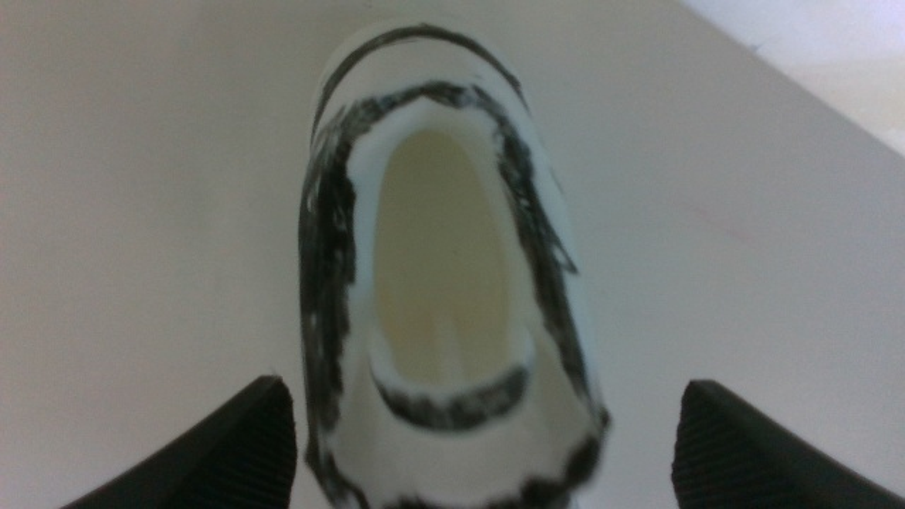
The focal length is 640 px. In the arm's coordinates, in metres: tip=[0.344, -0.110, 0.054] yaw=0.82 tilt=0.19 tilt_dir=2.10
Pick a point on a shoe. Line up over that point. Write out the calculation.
Shoe: pixel (446, 269)
Going straight down, the gripper lands at: (482, 429)
Offset right in the image ~ -0.005 m
Offset up in the image ~ 0.023 m
Image right, in the arm's axes = (cos(yaw), sin(yaw)) = (cos(0.82), sin(0.82)) = (0.682, 0.731)
Image up, in the arm's axes = (-sin(yaw), cos(yaw)) = (-0.731, 0.682)
Move = offset right * image right + offset up * image up = -0.005 * (0.682, 0.731) + 0.023 * (-0.731, 0.682) = (-0.020, 0.012) m
Target = tip + move = (0.344, -0.110) + (-0.020, 0.012) = (0.324, -0.098) m
Distance to move = sqrt((-0.020)**2 + 0.012**2) = 0.023 m
Lined up already (within 0.02 m)? 0.023 >= 0.02, so no
